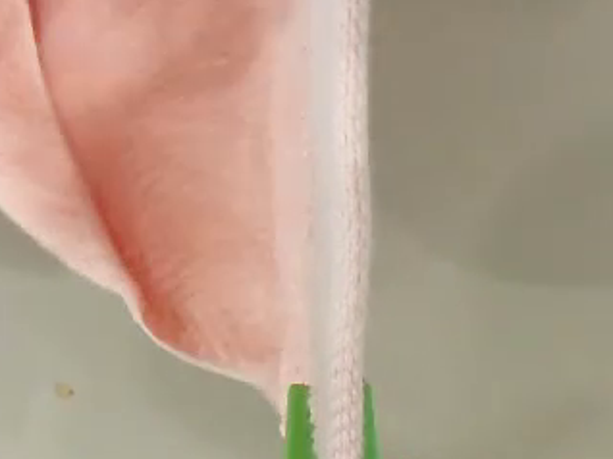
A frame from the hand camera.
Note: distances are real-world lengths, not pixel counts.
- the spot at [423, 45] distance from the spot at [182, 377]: 30.7 centimeters
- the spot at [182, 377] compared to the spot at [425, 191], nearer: the spot at [425, 191]
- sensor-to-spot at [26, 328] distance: 56.7 centimeters
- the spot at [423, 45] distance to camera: 44.1 centimeters
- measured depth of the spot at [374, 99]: 45.5 centimeters
